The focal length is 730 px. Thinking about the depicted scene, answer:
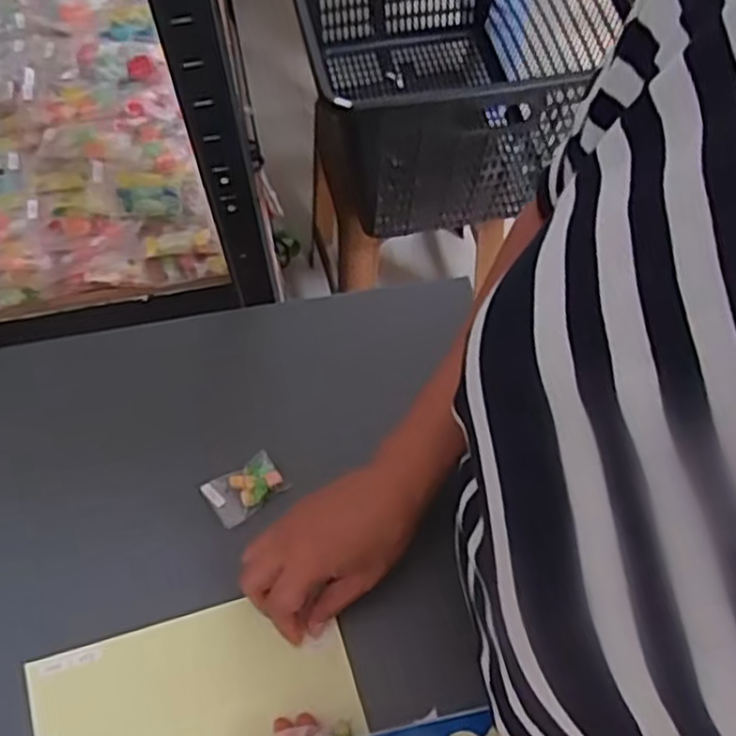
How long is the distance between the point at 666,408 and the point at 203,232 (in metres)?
0.493

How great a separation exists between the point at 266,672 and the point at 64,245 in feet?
1.318

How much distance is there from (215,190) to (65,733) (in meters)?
0.397

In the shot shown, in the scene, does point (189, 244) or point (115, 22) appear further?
point (115, 22)

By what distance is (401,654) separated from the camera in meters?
0.484

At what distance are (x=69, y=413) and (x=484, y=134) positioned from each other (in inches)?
24.73

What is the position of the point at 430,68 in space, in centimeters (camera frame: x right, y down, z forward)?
(10.8, -50.1, 130.2)

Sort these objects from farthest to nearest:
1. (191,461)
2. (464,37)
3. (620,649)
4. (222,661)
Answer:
(464,37), (191,461), (222,661), (620,649)

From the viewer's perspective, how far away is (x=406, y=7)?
129.3cm

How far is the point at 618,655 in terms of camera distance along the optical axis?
239mm

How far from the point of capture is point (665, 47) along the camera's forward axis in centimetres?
28.0

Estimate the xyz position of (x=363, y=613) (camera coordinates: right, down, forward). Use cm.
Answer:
(-0.3, 17.3, 49.8)

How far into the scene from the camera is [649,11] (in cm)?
29.6

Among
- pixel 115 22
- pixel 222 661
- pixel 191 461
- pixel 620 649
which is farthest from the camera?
pixel 115 22

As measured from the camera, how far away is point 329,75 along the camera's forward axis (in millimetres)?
1289

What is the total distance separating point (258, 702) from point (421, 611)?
4.91 inches

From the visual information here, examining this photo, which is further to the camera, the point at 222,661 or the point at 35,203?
the point at 35,203

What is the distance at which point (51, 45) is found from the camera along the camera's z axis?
2.452ft

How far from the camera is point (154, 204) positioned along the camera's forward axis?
0.670 metres

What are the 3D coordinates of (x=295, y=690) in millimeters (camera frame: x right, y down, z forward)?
(-49, 216, 470)

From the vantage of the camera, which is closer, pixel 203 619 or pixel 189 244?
pixel 203 619

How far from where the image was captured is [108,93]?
73.3cm

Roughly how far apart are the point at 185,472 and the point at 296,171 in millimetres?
1248
